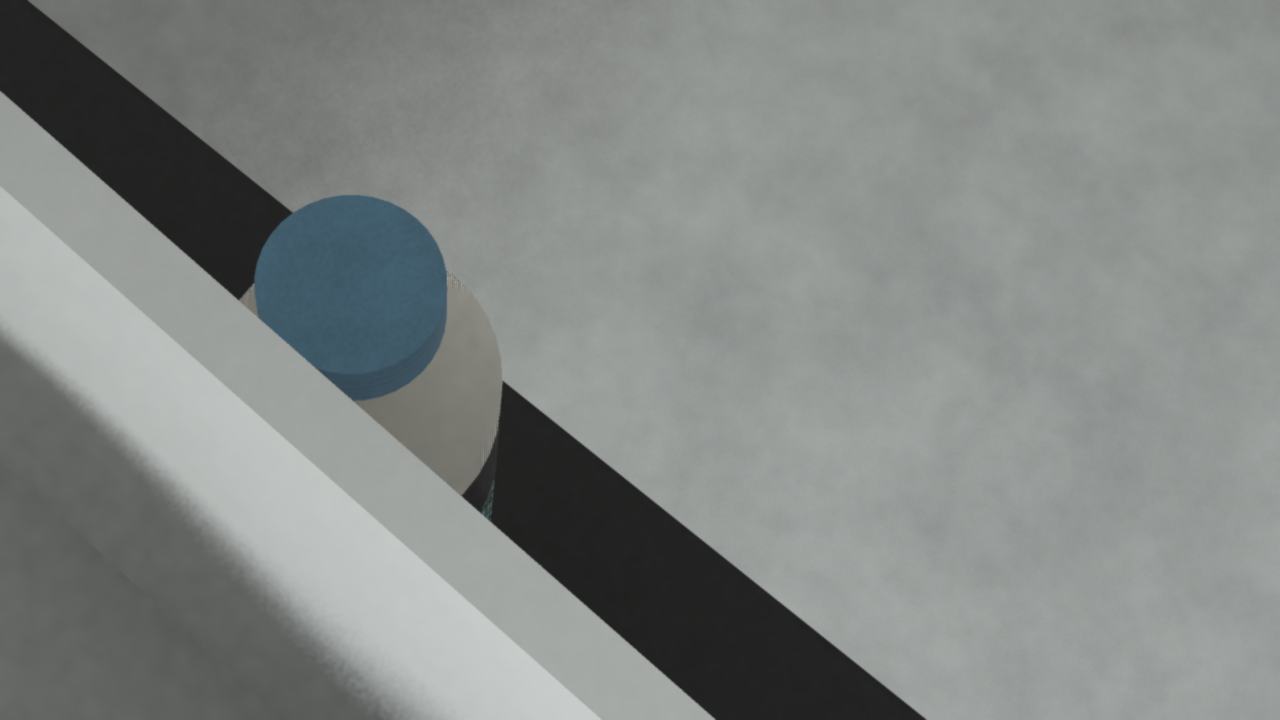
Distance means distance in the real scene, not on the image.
how far apart pixel (x=299, y=226) and pixel (x=366, y=674)
Reply in plain English.
=> Around 0.071 meters, point to point.
Judging from the image, how far is pixel (x=126, y=353) from pixel (x=103, y=494)? Reply in plain English.
=> approx 0.122 meters
How far away does pixel (x=126, y=353) sit from the point where this was shot? Reply in plain English.
=> It's about 0.357 meters away.
Pixel (x=70, y=498) further away than pixel (x=366, y=674)?
=> yes
